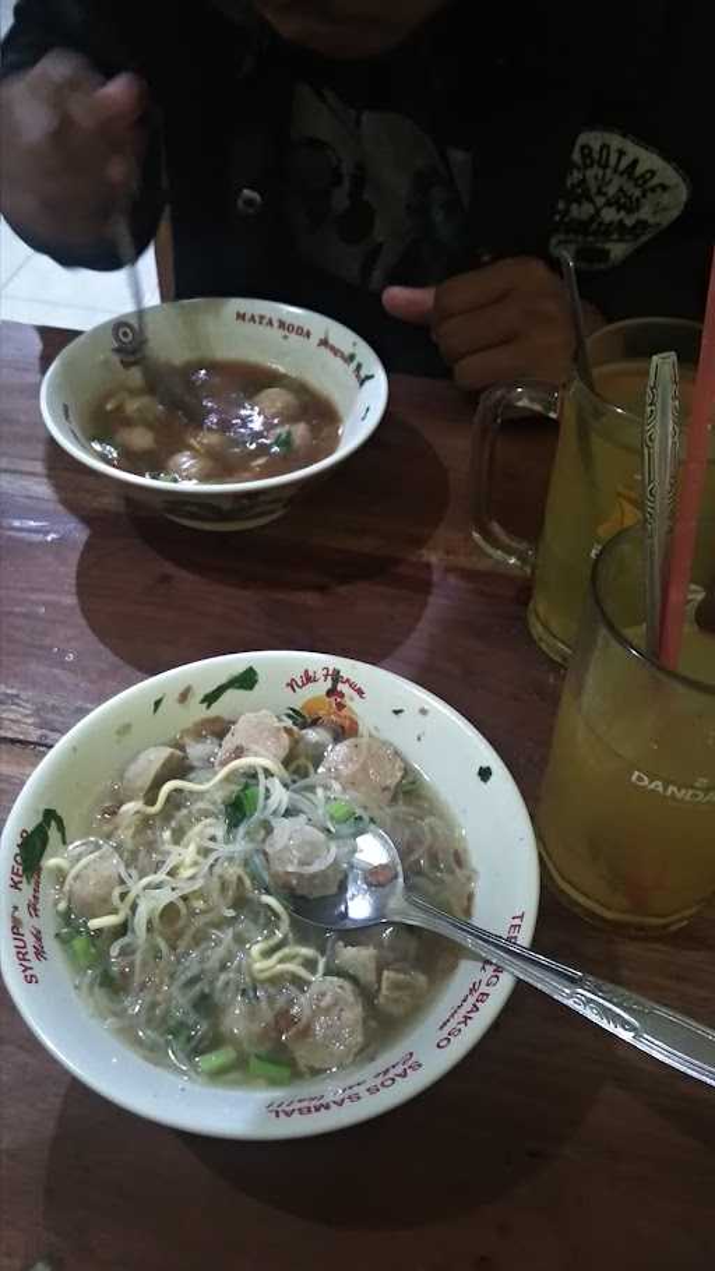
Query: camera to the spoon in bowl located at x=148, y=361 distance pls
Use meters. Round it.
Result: Estimated at 0.76 m.
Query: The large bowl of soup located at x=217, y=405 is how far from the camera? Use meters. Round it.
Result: 0.77 m.
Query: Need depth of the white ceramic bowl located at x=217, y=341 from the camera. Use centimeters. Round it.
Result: Roughly 79 cm.
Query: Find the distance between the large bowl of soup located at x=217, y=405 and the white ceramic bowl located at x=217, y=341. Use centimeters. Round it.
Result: Somewhere around 4 cm.
